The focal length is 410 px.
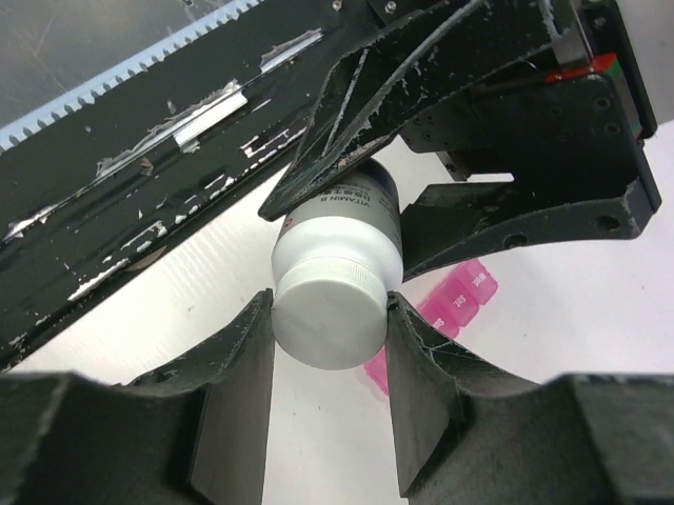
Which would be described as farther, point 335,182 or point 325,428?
point 325,428

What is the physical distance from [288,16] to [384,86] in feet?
0.941

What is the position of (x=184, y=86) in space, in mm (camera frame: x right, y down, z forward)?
(-123, -135, 330)

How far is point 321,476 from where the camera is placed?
32.5cm

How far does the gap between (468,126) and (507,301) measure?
0.274 metres

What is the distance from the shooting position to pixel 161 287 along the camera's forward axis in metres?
0.310

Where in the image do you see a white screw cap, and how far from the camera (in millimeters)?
[328,317], 130 millimeters

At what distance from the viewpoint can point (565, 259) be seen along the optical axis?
42.1 centimetres

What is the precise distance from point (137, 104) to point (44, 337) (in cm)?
18.4

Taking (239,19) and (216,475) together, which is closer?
(216,475)

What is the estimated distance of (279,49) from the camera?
1.175 feet

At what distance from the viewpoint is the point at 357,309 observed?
0.420 feet

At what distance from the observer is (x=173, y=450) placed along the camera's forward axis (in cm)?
5.6

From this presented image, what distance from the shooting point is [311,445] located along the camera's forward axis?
0.326 m

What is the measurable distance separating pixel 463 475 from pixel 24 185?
0.339m

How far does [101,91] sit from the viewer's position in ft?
1.026

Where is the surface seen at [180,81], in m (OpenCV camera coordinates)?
(-0.126, -0.139, 0.329)

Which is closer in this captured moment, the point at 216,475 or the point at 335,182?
the point at 216,475
